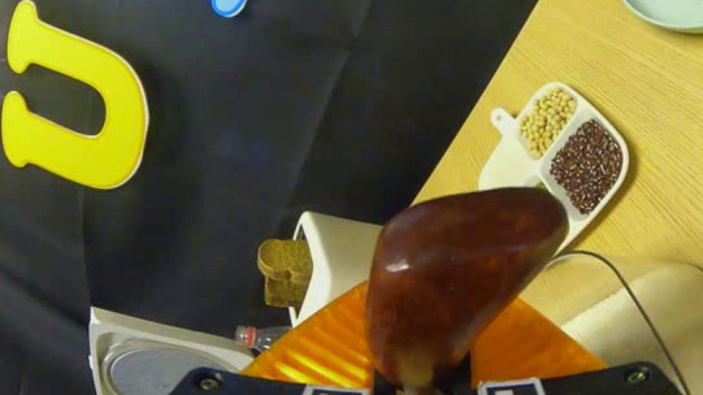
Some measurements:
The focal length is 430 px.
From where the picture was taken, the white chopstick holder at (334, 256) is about 385 mm away.
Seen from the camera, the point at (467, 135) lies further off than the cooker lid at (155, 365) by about 96 mm.
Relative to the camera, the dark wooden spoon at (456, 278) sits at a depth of 68 mm.
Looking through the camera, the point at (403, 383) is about 95 mm away.
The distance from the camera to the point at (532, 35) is 434 mm.
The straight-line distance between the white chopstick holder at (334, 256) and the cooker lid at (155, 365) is 300 mm.
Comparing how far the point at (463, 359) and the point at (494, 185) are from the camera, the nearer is the point at (463, 359).
